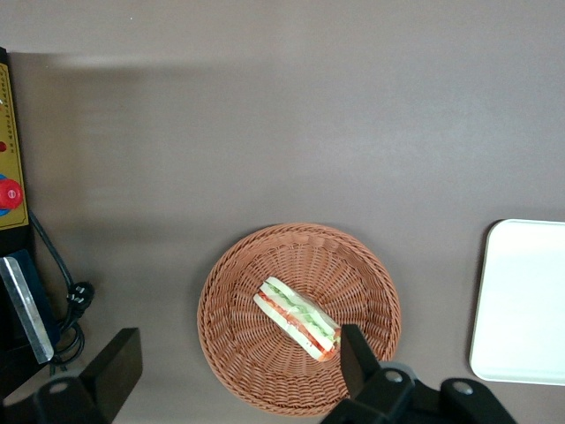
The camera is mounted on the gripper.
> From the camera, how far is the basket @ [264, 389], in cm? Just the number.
52.5
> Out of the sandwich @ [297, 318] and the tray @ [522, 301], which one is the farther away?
tray
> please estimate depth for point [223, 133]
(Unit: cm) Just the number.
51.5
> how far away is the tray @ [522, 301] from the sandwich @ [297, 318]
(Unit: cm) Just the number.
36.9
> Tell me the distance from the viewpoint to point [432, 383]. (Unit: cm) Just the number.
56.4
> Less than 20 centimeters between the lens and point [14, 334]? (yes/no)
No.
